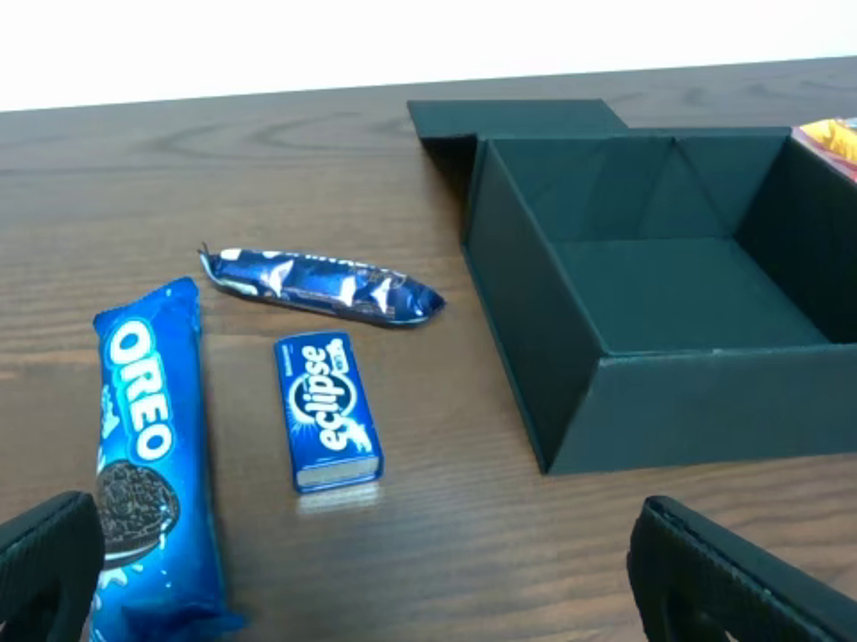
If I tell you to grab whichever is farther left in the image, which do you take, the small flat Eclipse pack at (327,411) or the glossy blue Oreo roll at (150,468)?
the glossy blue Oreo roll
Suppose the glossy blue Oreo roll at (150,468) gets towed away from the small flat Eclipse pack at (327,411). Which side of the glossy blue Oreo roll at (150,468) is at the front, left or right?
left
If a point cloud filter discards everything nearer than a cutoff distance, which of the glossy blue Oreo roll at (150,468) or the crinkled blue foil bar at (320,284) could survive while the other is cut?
the crinkled blue foil bar
